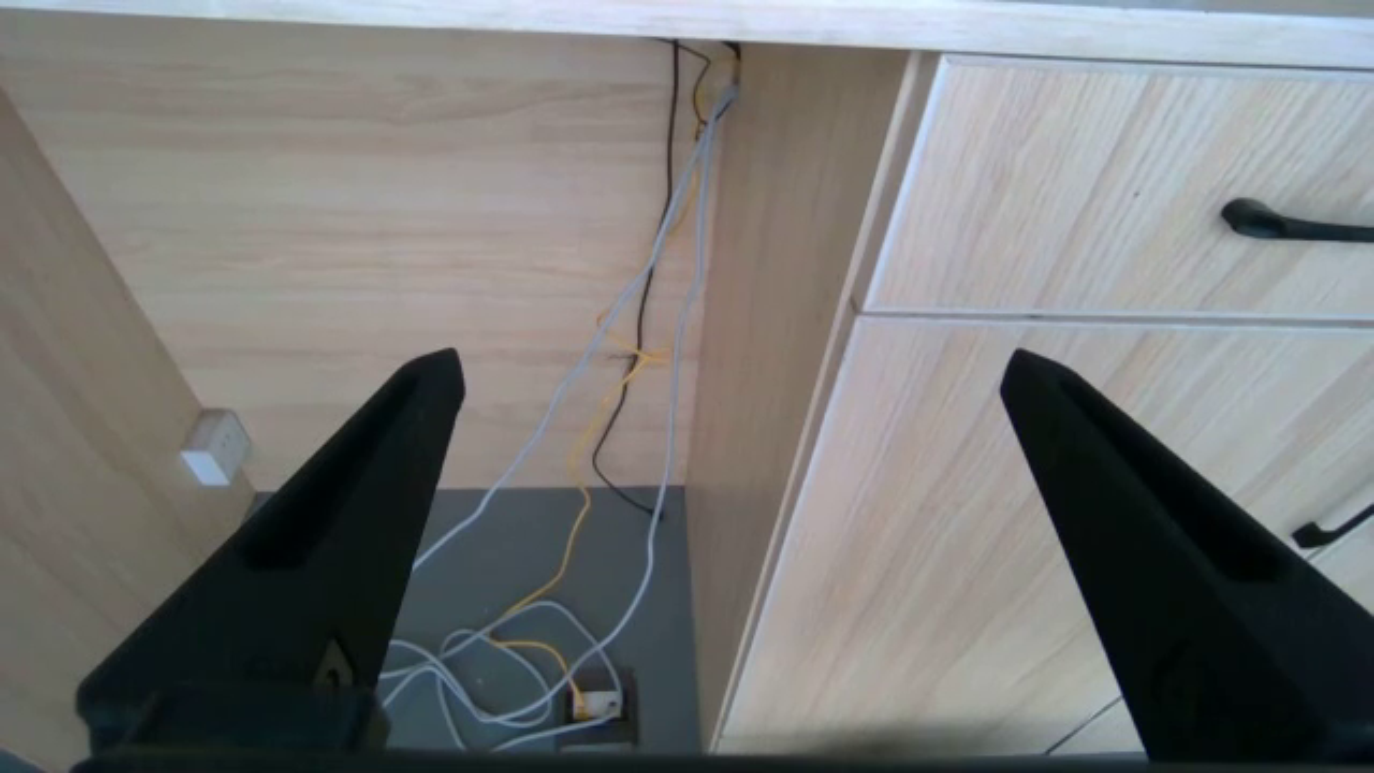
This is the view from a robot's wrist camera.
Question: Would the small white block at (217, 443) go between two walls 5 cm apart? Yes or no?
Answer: no

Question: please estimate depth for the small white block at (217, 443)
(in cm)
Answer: 108.0 cm.

